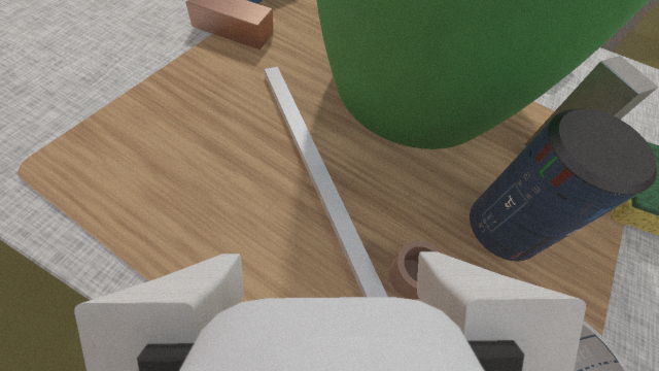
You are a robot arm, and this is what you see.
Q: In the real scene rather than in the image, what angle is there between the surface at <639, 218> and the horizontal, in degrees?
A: ~90 degrees
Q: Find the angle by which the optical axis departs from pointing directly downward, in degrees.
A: ~32 degrees
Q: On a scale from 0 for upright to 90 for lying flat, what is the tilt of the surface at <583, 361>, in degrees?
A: ~29 degrees
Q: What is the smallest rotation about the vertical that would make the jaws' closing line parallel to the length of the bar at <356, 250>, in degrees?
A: ~68 degrees
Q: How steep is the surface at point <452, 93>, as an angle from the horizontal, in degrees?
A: ~79 degrees
